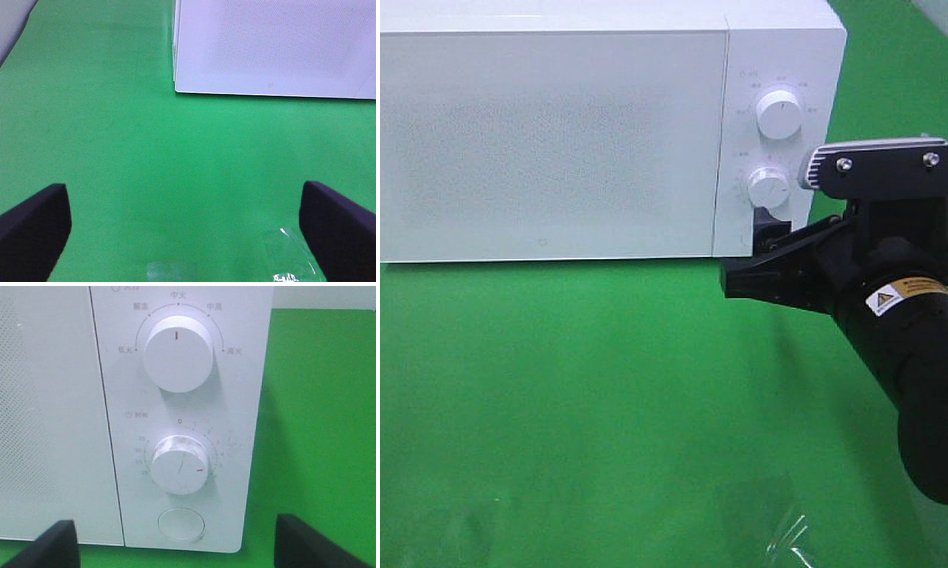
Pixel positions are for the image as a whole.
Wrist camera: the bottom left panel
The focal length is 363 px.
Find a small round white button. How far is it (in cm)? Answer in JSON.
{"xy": [182, 524], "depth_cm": 27.1}
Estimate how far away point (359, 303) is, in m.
0.878
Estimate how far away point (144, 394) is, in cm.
21.5
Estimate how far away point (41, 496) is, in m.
0.266
